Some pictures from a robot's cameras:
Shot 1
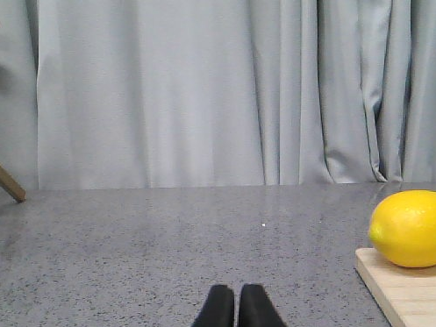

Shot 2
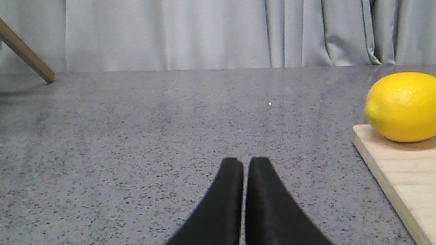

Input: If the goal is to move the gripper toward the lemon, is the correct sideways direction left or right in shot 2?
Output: Right
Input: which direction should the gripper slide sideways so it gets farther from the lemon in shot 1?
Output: Left
